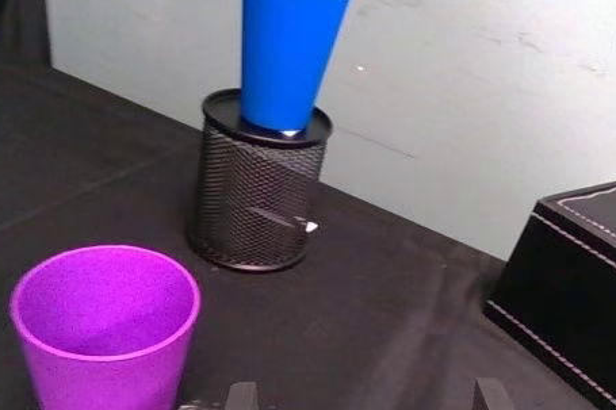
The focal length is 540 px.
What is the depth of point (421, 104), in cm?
70.8
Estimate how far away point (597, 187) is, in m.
0.383
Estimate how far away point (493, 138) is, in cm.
68.1
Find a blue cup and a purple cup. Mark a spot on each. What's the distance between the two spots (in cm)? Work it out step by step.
Blue cup: at (293, 15), depth ~ 28.8 cm
Purple cup: at (103, 314), depth ~ 22.9 cm
Offset in the image plane ~ 17.1 cm
Depth offset = 28.8 - 22.9 = 5.9 cm
Straight-line distance = sqrt(offset in the image plane**2 + depth offset**2) = sqrt(17.1**2 + 5.9**2) = 18.1 cm
